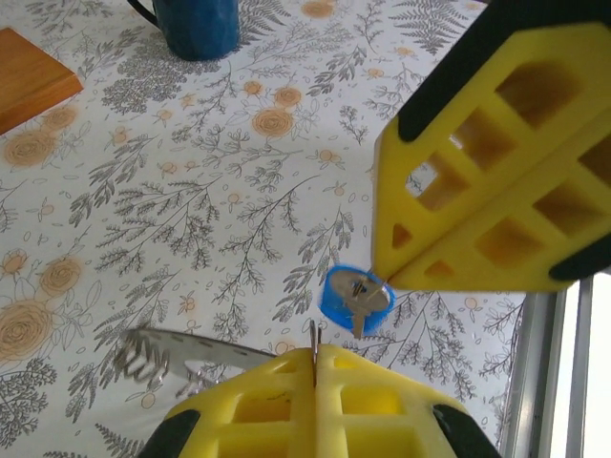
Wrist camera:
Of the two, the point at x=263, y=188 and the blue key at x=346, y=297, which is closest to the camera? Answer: blue key at x=346, y=297
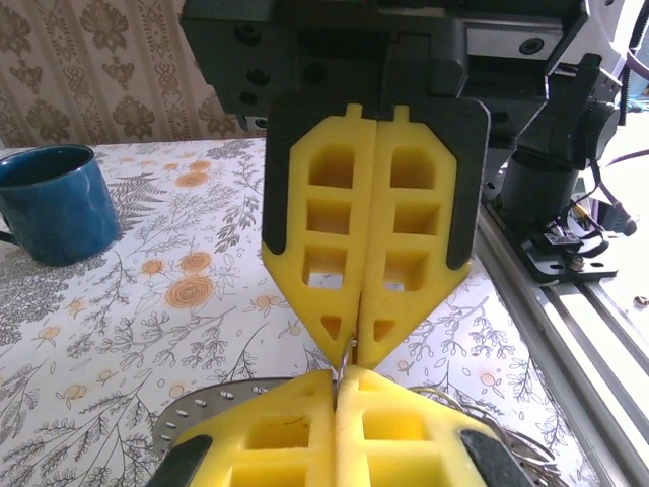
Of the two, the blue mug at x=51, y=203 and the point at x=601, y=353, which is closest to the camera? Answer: point at x=601, y=353
